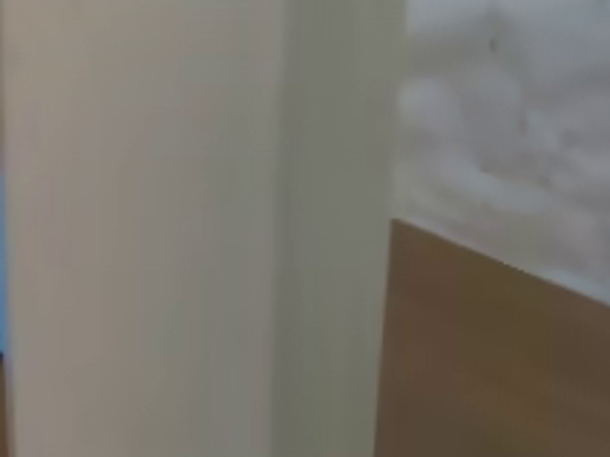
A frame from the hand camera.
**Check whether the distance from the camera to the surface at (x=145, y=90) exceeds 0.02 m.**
yes

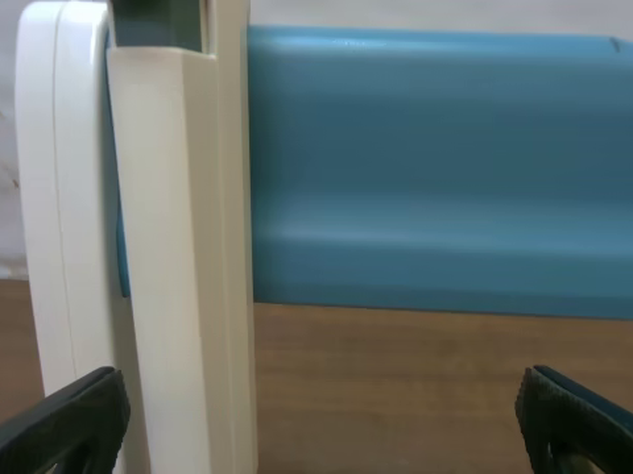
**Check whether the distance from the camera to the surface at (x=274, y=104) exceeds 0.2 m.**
no

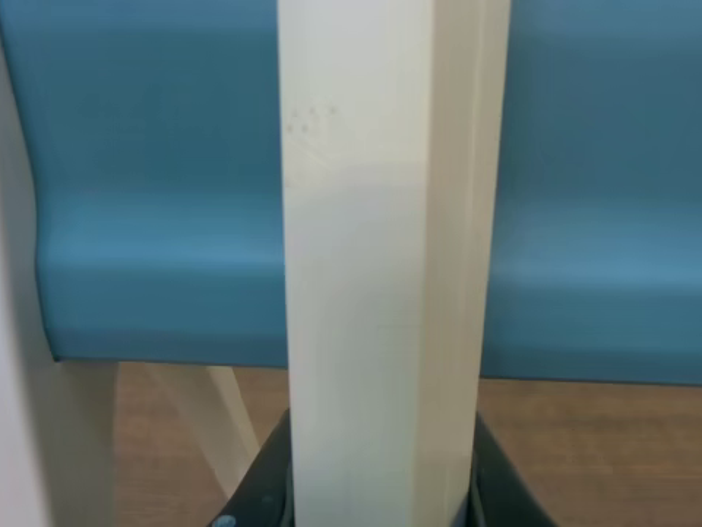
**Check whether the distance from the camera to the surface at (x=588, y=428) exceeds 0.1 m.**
yes

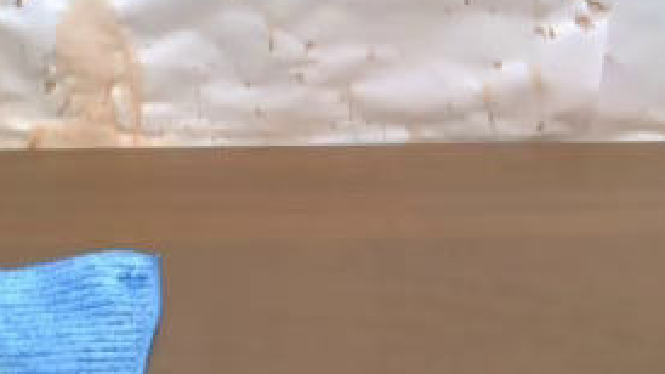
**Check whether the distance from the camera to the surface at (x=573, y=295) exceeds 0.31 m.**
yes

